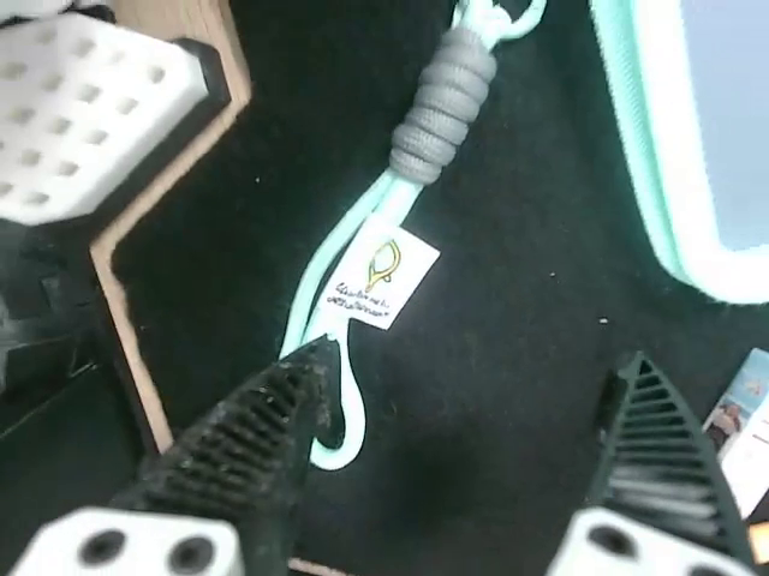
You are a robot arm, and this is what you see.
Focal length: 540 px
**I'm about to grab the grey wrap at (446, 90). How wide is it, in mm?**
17 mm

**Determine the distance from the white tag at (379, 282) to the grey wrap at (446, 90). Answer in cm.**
5.6 cm

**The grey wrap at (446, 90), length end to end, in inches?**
1.6 in

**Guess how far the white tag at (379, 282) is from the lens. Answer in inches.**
6.3 in

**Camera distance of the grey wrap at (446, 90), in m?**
0.140 m

